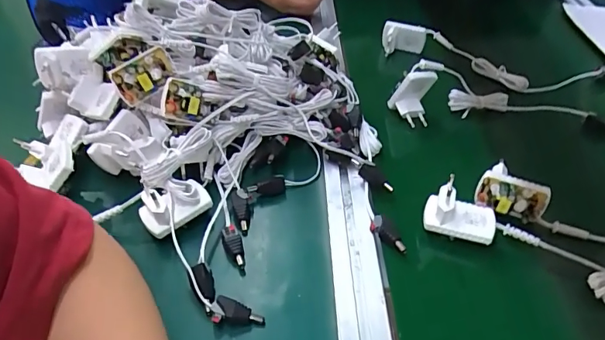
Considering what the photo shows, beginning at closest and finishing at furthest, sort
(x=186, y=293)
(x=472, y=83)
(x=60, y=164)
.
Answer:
(x=186, y=293) < (x=60, y=164) < (x=472, y=83)

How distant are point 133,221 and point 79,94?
6.09 inches

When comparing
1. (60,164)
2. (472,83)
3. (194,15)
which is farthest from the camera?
(472,83)

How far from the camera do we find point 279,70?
0.477 meters

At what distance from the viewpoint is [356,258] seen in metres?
0.406

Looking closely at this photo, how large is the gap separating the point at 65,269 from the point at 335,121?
1.080 ft

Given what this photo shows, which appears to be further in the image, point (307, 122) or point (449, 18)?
point (449, 18)

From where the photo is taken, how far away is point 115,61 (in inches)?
17.63

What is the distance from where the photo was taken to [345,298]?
1.200 feet

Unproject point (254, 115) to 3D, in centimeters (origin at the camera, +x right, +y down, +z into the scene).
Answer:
(-4.9, -5.5, 45.6)

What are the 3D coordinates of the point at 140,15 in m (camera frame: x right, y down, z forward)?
(-0.160, -0.153, 0.444)

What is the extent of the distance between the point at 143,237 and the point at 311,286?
0.159 metres

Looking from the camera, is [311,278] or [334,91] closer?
[311,278]

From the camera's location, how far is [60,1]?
108.8 cm

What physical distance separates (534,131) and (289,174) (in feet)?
1.046

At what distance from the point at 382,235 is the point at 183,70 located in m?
0.254

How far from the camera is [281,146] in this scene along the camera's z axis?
1.552 ft

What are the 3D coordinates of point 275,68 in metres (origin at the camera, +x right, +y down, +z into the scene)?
(-0.029, -0.107, 0.474)

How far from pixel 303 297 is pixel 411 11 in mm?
764

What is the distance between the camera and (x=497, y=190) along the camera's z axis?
16.82 inches

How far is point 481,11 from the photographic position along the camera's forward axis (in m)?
0.994

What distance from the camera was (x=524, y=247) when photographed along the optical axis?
1.344 ft

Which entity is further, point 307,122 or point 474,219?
point 307,122
